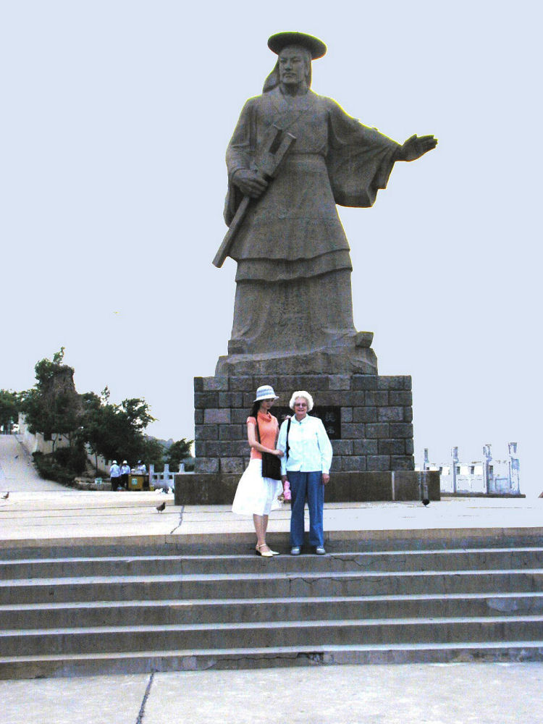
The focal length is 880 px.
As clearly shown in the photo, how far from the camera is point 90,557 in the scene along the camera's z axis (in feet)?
22.3

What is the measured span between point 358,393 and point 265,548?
19.2 ft

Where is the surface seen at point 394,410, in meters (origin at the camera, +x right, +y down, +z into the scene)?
(1.75, 0.69, 12.41)

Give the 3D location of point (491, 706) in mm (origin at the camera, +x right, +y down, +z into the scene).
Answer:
(1212, 1892, 4820)

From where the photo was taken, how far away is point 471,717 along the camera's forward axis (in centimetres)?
465

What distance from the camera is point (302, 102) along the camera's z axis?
1335 cm

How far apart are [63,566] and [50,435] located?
55.9 meters

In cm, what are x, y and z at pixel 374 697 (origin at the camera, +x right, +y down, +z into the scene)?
(59, 192, 501)

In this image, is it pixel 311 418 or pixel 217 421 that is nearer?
pixel 311 418

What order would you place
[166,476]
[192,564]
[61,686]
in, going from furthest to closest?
[166,476] → [192,564] → [61,686]

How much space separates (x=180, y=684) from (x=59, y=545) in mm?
1931

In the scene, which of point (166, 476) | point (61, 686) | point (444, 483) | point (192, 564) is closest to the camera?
point (61, 686)

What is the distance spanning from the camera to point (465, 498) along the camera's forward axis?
45.9 feet

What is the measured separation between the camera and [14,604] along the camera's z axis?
632 cm

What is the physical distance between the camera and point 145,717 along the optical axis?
4.73 metres

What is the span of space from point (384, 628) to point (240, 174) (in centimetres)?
860

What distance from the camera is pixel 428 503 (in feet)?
36.1

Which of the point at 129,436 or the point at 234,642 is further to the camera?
the point at 129,436

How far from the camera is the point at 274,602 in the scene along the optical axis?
6.21 meters

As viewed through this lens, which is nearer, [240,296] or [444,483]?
[240,296]

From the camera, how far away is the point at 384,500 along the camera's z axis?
1205 centimetres

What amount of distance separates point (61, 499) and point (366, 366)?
732 cm

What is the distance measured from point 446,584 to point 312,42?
9.43m
